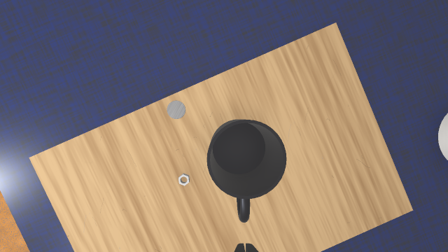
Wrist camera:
Question: Hey, is the hand aimed at the nut at column 184, row 183 to within about 1 inch? Answer yes or no.
Answer: No.

Question: Moving forward 3.7 inches along where it's aimed, does the hand stay short of the mug at column 246, row 161? Answer yes or no.
Answer: Yes.

Question: The point at column 127, row 148: nearer than 20 inches to the end effector's fingertips? Answer yes or no.
Answer: Yes.

Question: Tell me whether the point at column 89, row 219 sits left of the fingers. Answer yes or no.
Answer: Yes.

Question: For a straight-on approach to the coin at column 176, row 109, what lateral and vertical repositioning does the gripper need first?
Answer: Shift it 3 inches to the left and 3 inches up.

Question: Find the offset of the point at column 1, row 7 from the fingertip point, expressed in the gripper frame.
Answer: Move the gripper 11 inches to the left, 8 inches up and 7 inches forward.

Question: For alignment with the mug at column 246, row 161, would you move the gripper left or right?
Answer: Pretty sure it's right.

Question: Robot, how far forward along the tool axis is the nut at column 184, row 183 from your fingertips?
Answer: The nut at column 184, row 183 is 7 inches ahead.

